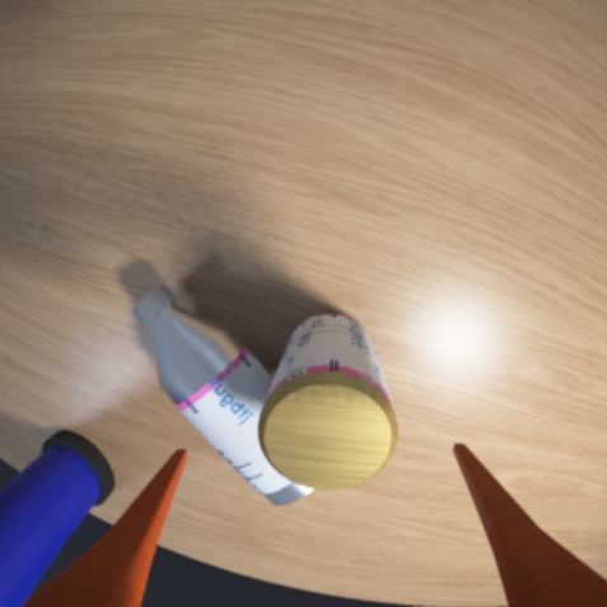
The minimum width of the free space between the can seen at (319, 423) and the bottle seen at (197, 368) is 0.4 centimeters.
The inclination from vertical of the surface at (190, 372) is 76 degrees.
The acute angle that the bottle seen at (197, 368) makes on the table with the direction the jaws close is 53 degrees.
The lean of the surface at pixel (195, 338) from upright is 36 degrees.
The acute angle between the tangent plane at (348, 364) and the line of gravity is 0 degrees.
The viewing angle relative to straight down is 12 degrees.
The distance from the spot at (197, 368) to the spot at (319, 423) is 9.7 centimeters.
